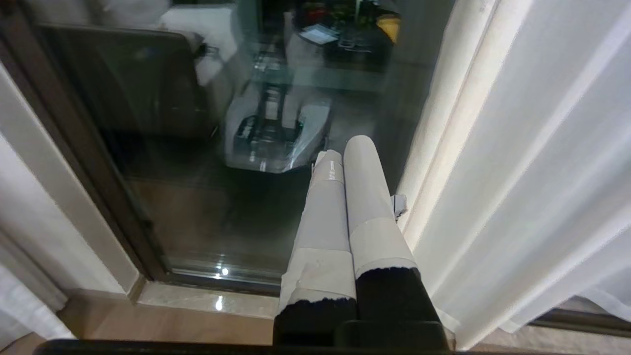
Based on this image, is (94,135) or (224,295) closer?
(94,135)

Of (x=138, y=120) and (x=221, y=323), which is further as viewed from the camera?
(x=221, y=323)

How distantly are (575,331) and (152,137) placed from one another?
1.60m

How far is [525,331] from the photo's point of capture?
3.868 ft

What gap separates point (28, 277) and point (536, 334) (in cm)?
173.3

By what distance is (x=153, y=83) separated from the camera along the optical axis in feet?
2.22

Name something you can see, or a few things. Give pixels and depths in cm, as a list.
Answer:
- pale sill (196,300): 118.6 cm

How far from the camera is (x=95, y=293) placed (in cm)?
111.2

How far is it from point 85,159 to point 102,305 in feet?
2.14

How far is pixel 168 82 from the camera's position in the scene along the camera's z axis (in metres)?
0.67

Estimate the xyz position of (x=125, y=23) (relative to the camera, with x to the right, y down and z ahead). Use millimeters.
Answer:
(-362, -297, 591)

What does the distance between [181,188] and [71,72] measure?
37.5 centimetres

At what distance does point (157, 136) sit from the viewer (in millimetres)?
773

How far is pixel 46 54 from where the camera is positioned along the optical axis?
604mm

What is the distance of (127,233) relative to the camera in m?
1.01

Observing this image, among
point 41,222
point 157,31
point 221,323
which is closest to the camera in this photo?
point 157,31

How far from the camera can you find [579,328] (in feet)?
3.93

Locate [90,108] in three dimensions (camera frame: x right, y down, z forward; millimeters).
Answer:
(-512, -162, 707)
